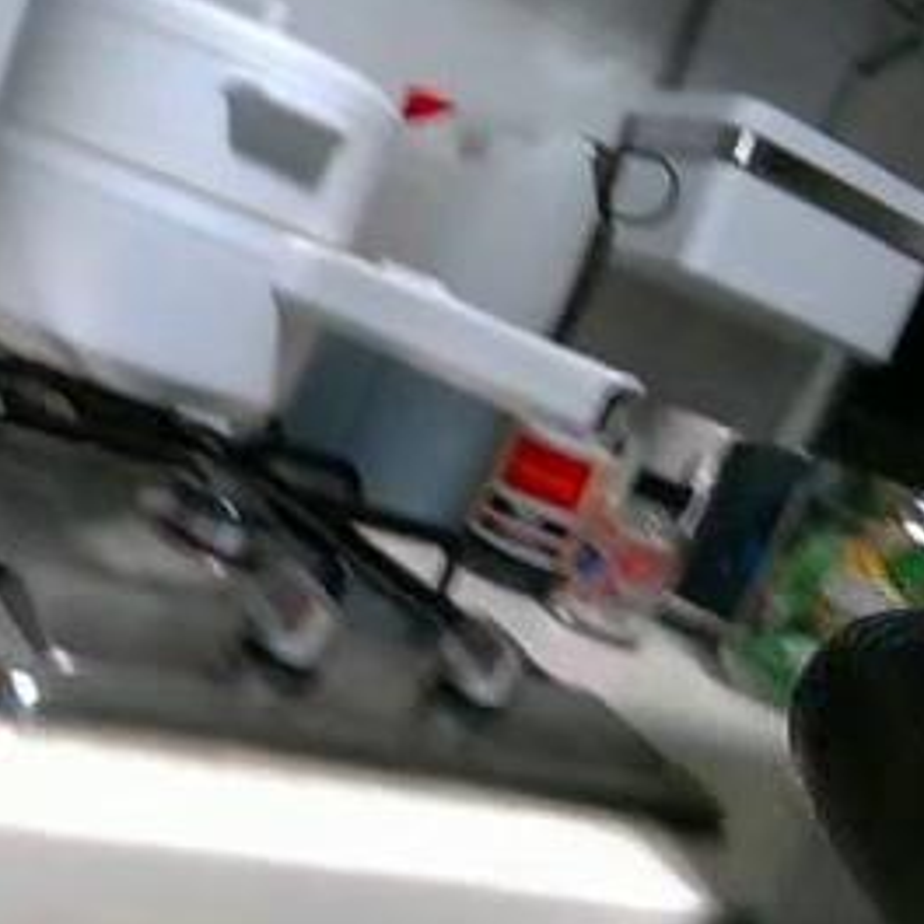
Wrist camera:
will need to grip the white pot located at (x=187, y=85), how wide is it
7.7 cm

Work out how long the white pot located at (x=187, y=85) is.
17.5 cm

